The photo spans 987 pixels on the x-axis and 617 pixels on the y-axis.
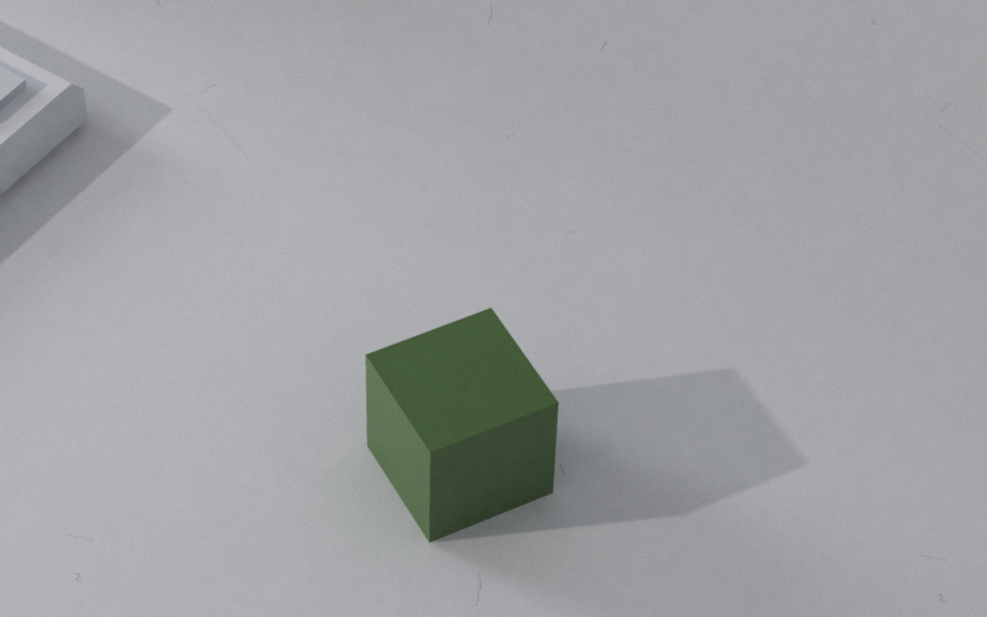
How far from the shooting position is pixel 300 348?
636 millimetres

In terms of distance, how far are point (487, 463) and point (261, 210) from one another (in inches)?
4.23

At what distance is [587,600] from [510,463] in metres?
0.033

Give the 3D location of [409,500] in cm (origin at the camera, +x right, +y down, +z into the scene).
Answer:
(-1.8, 4.1, 60.2)

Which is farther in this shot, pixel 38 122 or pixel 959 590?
pixel 38 122

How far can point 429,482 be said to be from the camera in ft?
1.918

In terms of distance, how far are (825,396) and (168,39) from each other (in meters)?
0.193

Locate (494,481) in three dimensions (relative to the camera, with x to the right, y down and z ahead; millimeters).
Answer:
(0, 37, 596)

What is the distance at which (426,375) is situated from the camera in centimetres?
59.2

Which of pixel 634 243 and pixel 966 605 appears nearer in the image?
pixel 966 605

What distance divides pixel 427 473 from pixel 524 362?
0.032 m

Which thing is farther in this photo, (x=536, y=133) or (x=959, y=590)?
(x=536, y=133)

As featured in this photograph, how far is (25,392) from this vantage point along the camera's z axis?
62.5cm

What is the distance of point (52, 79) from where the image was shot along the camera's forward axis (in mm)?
674

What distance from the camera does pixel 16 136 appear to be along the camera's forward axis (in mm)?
661

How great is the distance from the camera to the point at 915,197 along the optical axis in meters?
0.673

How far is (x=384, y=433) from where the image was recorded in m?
0.602
